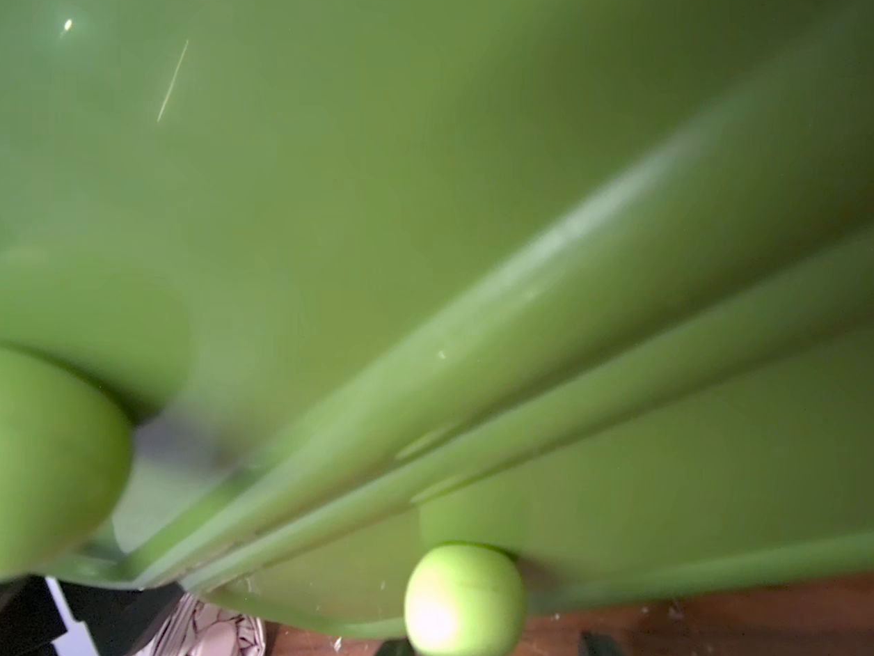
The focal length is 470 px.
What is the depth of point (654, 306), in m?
0.041
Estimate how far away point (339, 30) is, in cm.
3.4
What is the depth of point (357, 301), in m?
0.045
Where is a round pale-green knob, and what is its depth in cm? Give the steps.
Location: (466, 589)
Opposite edges: (404, 610), (525, 610)
Apparent span = 525 - 404 = 121 px
Real span ≈ 2.2 cm
Distance = focal length * real span / apparent span = 470 * 2.2 / 121 = 8.5 cm
